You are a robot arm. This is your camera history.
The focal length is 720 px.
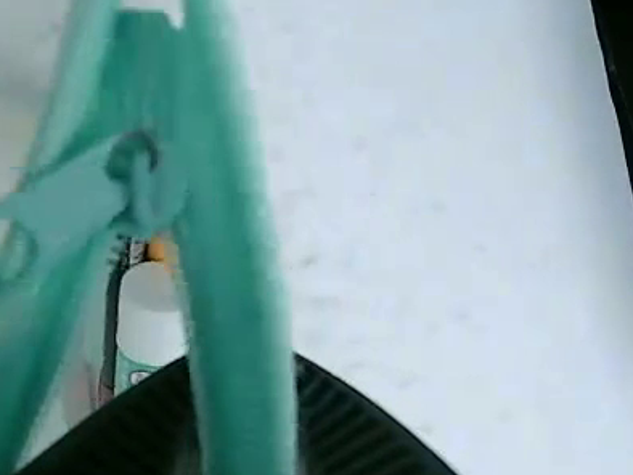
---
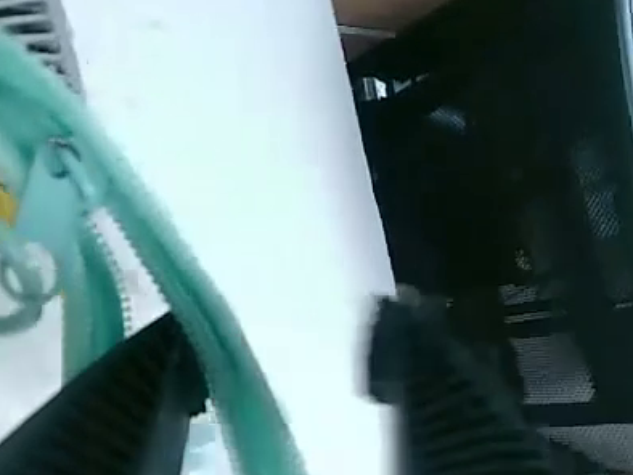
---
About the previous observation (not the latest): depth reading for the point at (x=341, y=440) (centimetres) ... 10.9
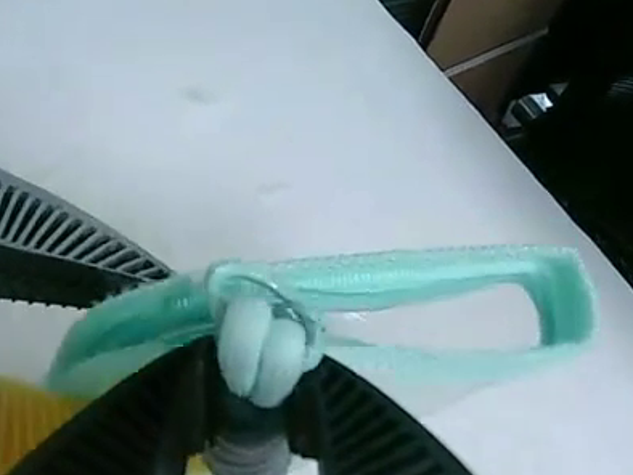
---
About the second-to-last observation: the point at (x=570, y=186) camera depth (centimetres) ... 62.9
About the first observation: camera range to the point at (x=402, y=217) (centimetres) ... 36.6
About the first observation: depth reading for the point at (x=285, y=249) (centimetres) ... 32.7
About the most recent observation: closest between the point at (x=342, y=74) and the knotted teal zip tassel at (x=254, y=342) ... knotted teal zip tassel at (x=254, y=342)
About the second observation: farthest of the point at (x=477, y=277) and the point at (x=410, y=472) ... point at (x=477, y=277)
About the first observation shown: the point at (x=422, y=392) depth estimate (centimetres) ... 36.1
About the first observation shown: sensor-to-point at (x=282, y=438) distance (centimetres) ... 11.5
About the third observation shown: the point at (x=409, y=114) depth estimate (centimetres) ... 52.4
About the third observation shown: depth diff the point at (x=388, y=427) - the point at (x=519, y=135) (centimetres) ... -66.9
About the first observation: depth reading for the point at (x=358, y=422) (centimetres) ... 11.3
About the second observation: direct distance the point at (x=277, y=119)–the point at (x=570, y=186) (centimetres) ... 28.9
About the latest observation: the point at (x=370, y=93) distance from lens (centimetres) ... 52.2
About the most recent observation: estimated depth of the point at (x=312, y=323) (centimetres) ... 13.1
